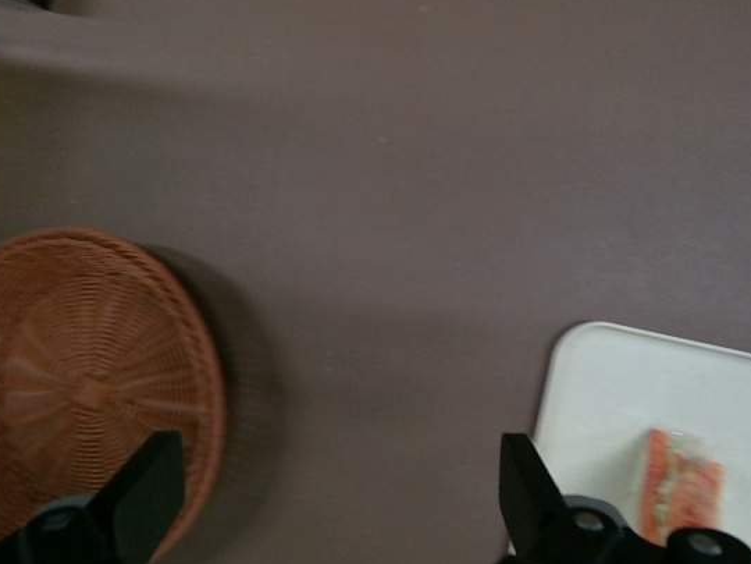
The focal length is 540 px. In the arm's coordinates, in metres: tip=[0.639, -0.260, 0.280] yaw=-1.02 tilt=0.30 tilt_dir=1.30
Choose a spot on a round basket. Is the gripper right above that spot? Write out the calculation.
Round basket: pixel (74, 346)
Going straight down, the gripper lands at: (441, 347)
Offset right in the picture ≈ -0.330 m
Offset up in the picture ≈ 0.001 m
Picture right, in the arm's axes = (cos(yaw), sin(yaw)) = (cos(-1.02), sin(-1.02)) = (0.523, -0.852)
Picture up, in the arm's axes = (-sin(yaw), cos(yaw)) = (0.852, 0.523)
Move = offset right * picture right + offset up * picture up = -0.330 * (0.523, -0.852) + 0.001 * (0.852, 0.523) = (-0.172, 0.282) m
Goal = tip + move = (0.639, -0.260) + (-0.172, 0.282) = (0.467, 0.022) m
Distance to move = sqrt((-0.172)^2 + 0.282^2) = 0.330 m
Lined up (within 0.02 m)? 0.330 >= 0.02, so no
